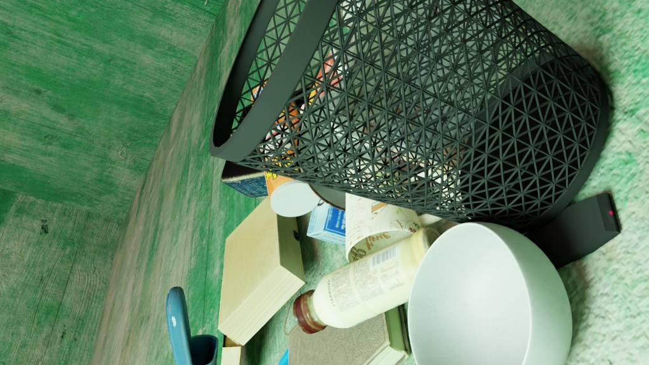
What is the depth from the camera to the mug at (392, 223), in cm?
60.2
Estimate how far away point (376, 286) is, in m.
0.53
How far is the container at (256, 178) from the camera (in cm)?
91.8
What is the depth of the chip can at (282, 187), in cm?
79.4
